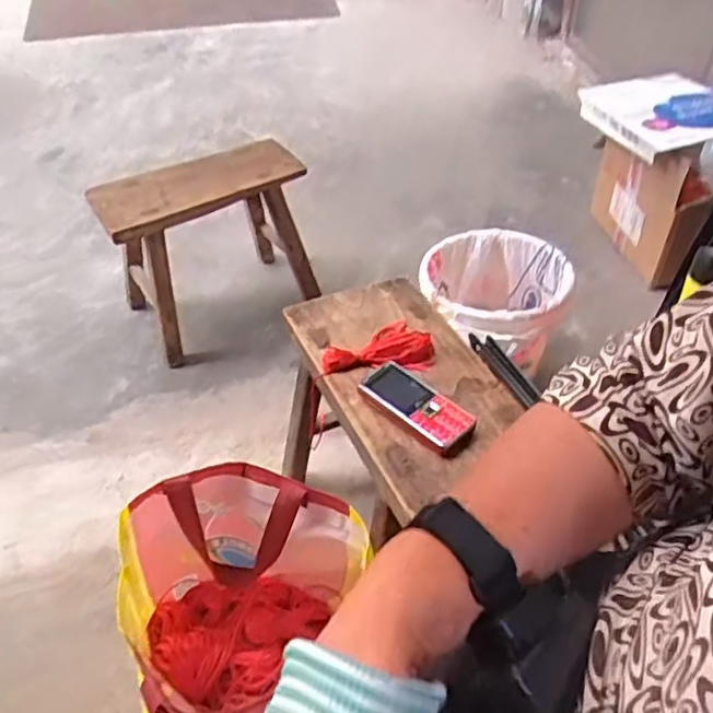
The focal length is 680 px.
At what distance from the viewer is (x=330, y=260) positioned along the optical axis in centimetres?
151.8

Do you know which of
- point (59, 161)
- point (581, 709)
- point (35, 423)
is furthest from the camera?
point (59, 161)

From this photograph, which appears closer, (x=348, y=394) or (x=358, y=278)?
(x=348, y=394)

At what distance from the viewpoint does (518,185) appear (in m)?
1.39

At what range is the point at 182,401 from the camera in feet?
3.78

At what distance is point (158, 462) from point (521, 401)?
1.929ft

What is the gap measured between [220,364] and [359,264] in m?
0.47

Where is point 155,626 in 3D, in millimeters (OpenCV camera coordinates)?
(-229, 308, 783)

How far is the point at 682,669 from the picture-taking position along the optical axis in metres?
0.26

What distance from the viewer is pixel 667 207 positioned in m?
1.20

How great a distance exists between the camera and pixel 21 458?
42.45 inches

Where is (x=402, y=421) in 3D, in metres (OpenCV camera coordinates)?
(0.047, 0.066, 0.696)

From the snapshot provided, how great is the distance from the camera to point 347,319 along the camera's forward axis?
2.659 feet

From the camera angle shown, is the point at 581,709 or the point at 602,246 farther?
the point at 602,246

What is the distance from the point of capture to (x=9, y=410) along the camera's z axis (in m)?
1.15

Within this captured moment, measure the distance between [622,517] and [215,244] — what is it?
1.21 meters

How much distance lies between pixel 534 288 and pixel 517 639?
0.82 metres

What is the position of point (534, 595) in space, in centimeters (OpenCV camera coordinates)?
(8.5, 11.5, 32.9)

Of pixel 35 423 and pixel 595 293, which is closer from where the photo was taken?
pixel 35 423

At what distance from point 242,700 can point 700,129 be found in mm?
1014

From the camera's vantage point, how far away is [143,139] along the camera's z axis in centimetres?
170.9

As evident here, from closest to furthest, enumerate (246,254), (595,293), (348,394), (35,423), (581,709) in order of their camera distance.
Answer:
(581,709), (348,394), (35,423), (595,293), (246,254)

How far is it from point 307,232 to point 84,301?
48.2 centimetres
